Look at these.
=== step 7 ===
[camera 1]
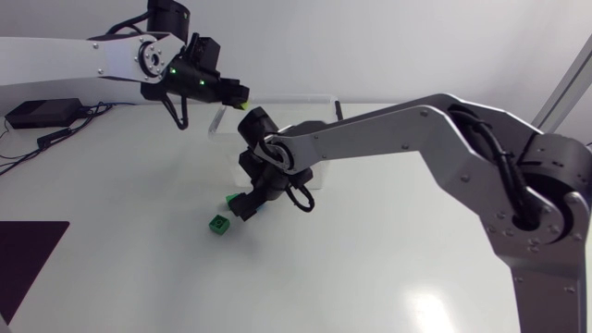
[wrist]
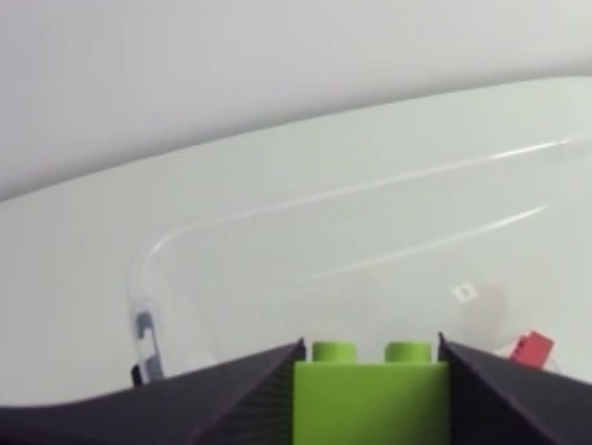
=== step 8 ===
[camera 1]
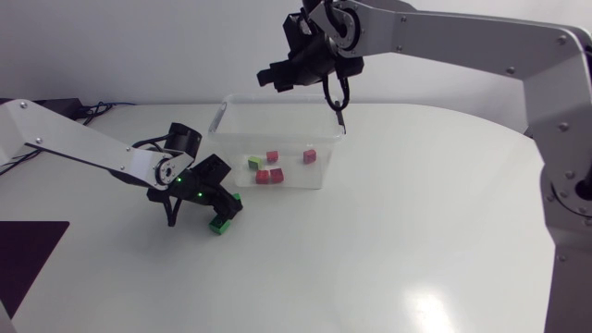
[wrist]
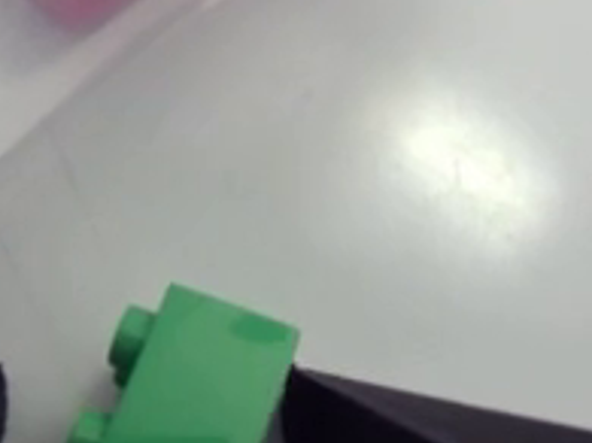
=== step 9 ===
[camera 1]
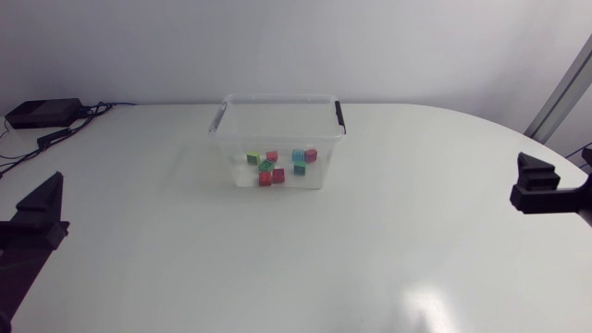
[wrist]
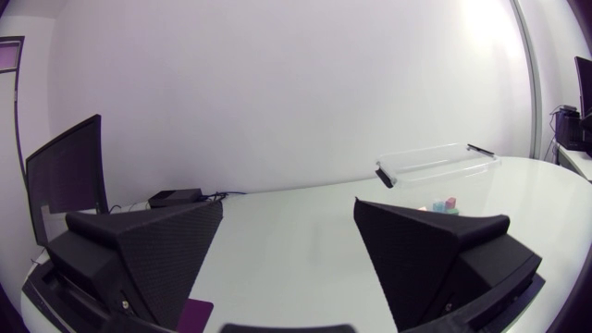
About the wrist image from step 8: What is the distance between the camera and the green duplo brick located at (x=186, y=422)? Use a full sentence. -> The depth of the green duplo brick located at (x=186, y=422) is 83 mm.
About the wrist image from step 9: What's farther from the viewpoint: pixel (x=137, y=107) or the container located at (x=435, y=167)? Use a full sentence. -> Ranking pixel (x=137, y=107) and the container located at (x=435, y=167) by depth, the farther comes out as pixel (x=137, y=107).
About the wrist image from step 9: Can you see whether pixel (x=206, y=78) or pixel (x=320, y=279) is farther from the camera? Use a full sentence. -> For pixel (x=206, y=78) versus pixel (x=320, y=279), the deeper object is pixel (x=206, y=78).
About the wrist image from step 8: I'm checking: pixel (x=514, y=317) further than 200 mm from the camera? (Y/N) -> N
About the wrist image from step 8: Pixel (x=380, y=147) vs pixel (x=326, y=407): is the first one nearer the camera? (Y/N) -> N
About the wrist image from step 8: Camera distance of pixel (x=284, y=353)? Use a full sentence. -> The depth at pixel (x=284, y=353) is 90 mm.
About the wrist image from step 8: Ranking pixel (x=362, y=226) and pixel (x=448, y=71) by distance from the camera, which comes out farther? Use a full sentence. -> Between pixel (x=362, y=226) and pixel (x=448, y=71), the more distant from the lens is pixel (x=448, y=71).
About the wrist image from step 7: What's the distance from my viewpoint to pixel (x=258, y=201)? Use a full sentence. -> Seen from the camera, pixel (x=258, y=201) lies at a depth of 453 mm.
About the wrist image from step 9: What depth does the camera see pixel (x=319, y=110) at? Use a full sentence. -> The depth of pixel (x=319, y=110) is 760 mm.
